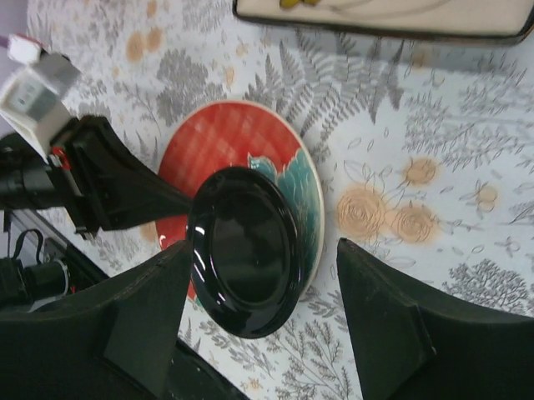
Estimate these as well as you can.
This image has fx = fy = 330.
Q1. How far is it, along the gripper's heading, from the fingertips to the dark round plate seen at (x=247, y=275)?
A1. 6.2 cm

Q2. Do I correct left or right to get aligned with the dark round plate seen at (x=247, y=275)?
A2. Left

